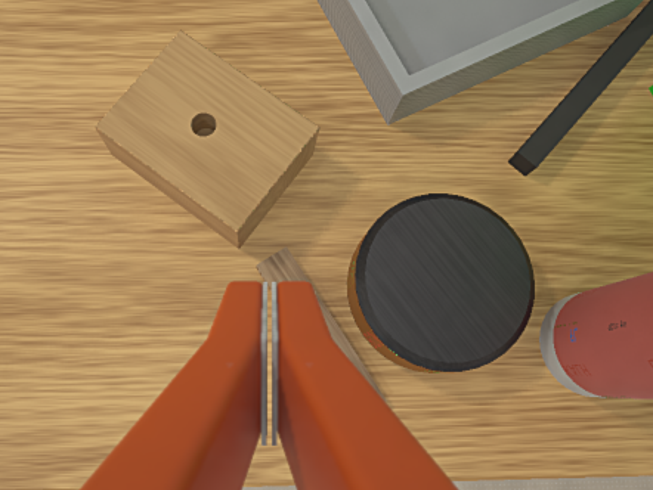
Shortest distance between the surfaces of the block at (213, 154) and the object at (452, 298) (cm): 4.8
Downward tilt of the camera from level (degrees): 76
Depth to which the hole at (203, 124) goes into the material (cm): 1.8
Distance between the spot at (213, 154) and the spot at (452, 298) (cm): 13.0
